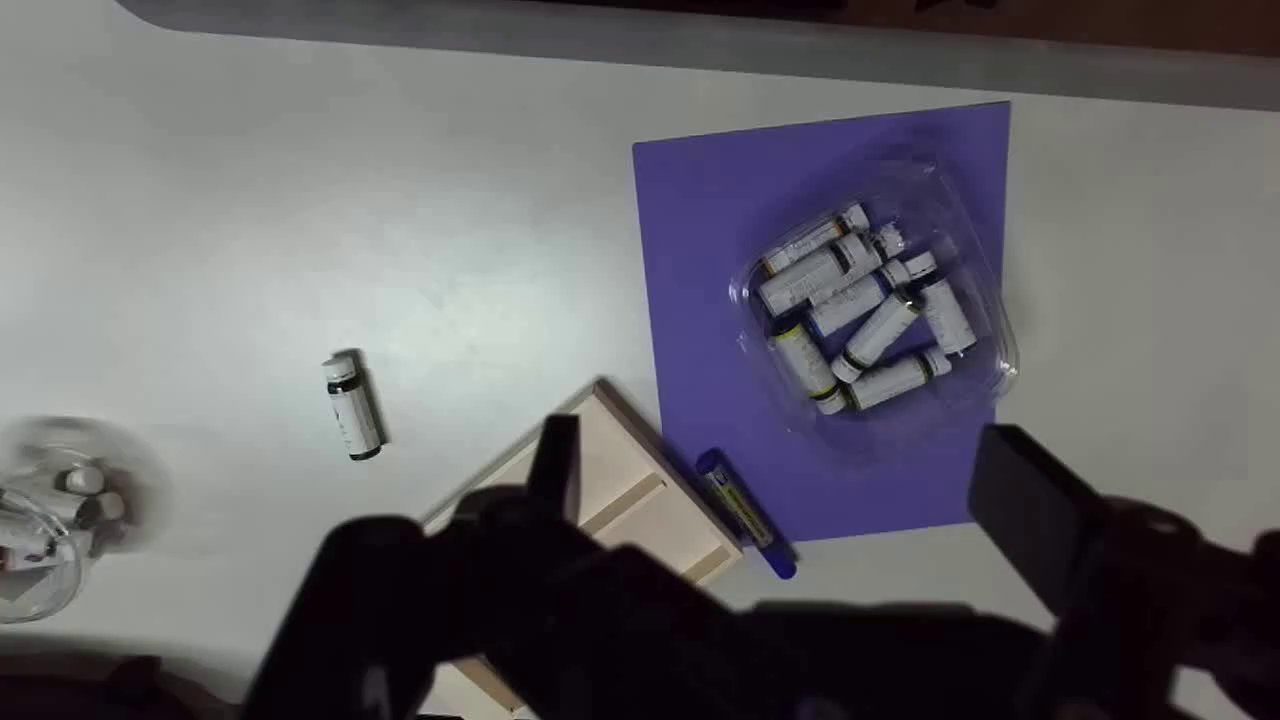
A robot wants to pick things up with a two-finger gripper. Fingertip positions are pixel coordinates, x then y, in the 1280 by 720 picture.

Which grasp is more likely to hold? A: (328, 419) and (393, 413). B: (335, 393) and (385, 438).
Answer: A

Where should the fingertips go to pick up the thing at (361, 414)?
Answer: [[322, 397], [385, 398]]

